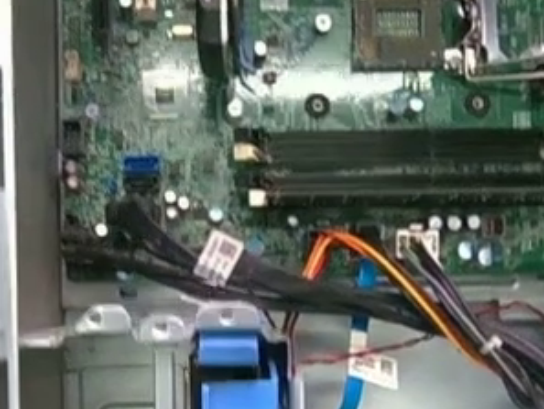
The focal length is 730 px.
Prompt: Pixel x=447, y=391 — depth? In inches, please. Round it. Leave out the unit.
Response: 14

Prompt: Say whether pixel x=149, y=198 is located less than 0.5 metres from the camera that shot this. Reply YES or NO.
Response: YES.

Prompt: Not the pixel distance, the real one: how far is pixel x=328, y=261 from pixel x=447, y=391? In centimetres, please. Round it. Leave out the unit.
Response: 9

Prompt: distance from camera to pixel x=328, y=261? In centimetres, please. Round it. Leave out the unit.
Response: 34

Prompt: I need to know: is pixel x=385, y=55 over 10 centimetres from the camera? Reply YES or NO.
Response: YES.

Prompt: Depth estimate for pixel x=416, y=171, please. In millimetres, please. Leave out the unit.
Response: 344

